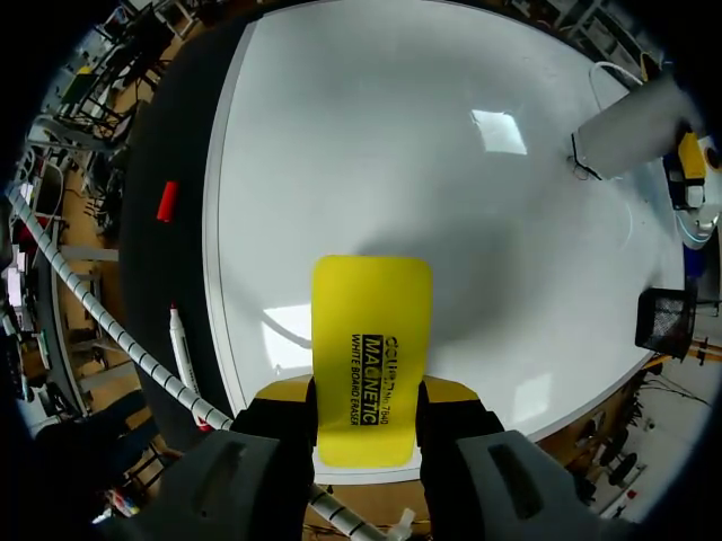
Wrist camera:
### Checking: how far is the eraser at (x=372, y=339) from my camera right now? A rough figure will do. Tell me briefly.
Depth: 9 cm.

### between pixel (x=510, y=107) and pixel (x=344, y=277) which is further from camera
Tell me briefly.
The farther one is pixel (x=510, y=107).

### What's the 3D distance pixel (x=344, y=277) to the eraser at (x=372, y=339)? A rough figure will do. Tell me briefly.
Estimated: 3 cm.

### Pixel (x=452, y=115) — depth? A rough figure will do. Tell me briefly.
Depth: 15 cm.

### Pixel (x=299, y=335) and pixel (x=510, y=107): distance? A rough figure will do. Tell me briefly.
Approximately 27 cm.

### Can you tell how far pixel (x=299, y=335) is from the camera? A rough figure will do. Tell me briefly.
It's about 16 cm away.

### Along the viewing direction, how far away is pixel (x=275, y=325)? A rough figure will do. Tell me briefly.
16 cm from the camera.

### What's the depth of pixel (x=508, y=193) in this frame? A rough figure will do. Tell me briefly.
15 cm, roughly.

